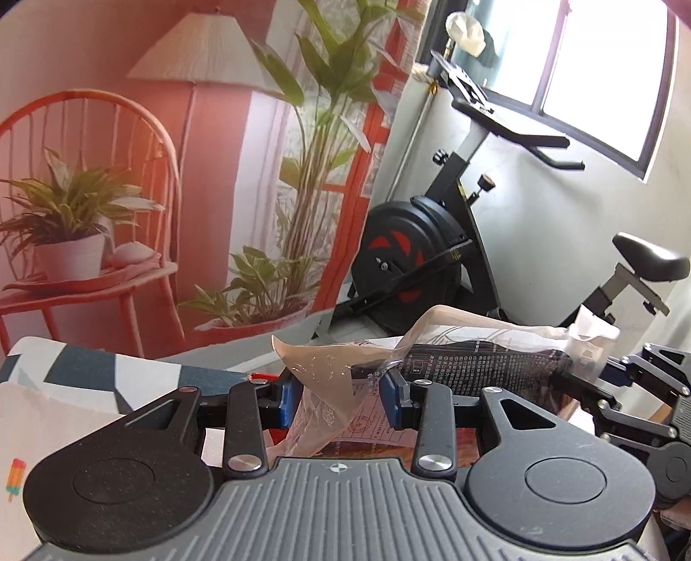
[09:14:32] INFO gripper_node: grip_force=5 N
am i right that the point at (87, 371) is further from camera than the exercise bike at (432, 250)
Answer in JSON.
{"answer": false}
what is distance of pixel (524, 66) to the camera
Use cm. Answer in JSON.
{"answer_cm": 93.8}
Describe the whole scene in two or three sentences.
A black gripper is in the foreground, with a crinkled, printed plastic package just beyond its fingers. Behind it, an exercise bike stands by a pale wall with a window. On the left hangs a large printed picture of a chair, a lamp and potted plants.
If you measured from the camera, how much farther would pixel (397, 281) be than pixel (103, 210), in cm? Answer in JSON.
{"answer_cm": 68.8}
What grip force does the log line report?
5 N
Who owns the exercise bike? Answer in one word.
Unknown
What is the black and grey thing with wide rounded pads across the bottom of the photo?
It is a robotic or hand-held gripper.
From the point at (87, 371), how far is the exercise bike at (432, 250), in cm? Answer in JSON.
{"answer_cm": 96.5}
